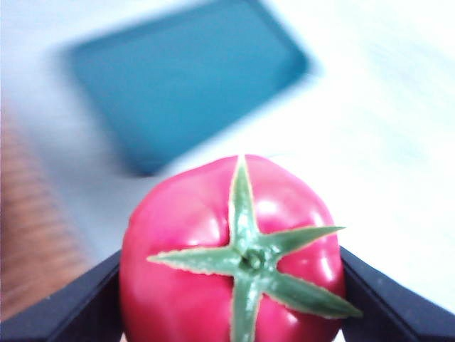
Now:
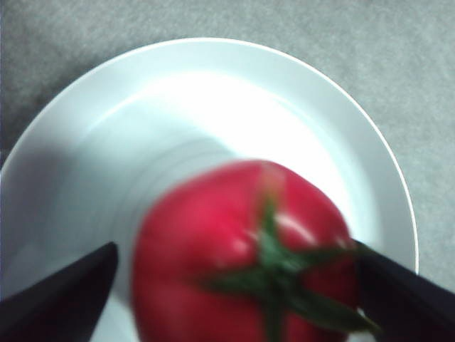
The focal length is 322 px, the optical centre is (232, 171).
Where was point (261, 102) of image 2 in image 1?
[333, 191]
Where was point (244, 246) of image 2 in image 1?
moved
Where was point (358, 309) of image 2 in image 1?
on the gripper
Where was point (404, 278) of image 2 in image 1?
on the gripper
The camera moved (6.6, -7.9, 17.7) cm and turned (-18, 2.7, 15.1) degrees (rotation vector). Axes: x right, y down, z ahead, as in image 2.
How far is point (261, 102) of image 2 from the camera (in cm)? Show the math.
In image 1: (333, 191)
Lens distortion: small
With the camera's turn undone = (333, 191) rotated by (18, -2.7, -15.1) degrees = (309, 63)
Shift in x = 309 − 261 = 48 px
Pixels from centre = 309 − 232 = 77 px
Depth = (focal length × move right − pixels from centre × move ahead) ÷ shift = (322 × 6.6 − 77 × 17.7) ÷ 48 = (2125.2 − 1362.9) ÷ 48 = 762.3 ÷ 48 = 15.9 cm
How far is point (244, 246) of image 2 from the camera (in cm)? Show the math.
In image 1: it moved, so can't triangulate
Depth by eye ≈ 8.9 cm
